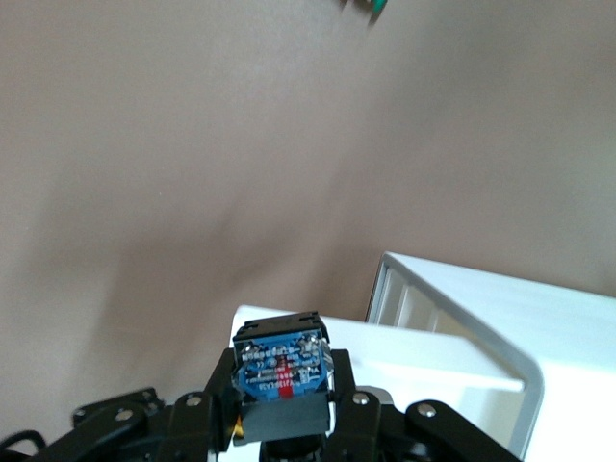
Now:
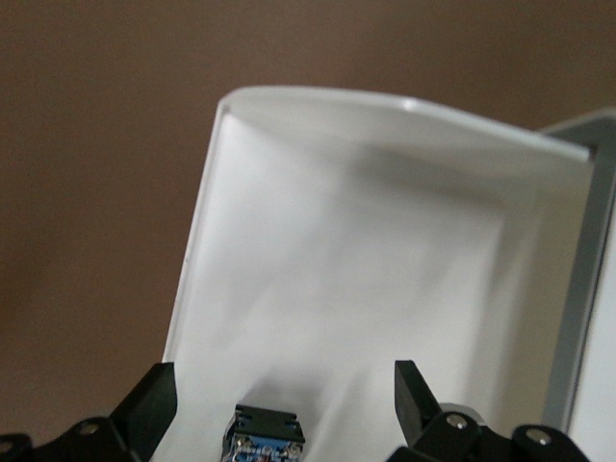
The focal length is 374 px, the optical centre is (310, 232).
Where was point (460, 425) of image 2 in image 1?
on the gripper
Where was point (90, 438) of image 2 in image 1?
on the gripper
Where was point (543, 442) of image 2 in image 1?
on the gripper
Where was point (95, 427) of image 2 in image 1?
on the gripper
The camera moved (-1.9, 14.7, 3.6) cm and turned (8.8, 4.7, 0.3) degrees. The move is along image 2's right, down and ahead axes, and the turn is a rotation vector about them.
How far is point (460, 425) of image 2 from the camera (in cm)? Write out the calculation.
Match in image 1: it moves with the camera, so can't triangulate
Estimated depth ~ 10.1 cm
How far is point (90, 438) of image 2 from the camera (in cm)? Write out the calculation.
Match in image 1: it moves with the camera, so can't triangulate
Estimated depth ~ 9.9 cm
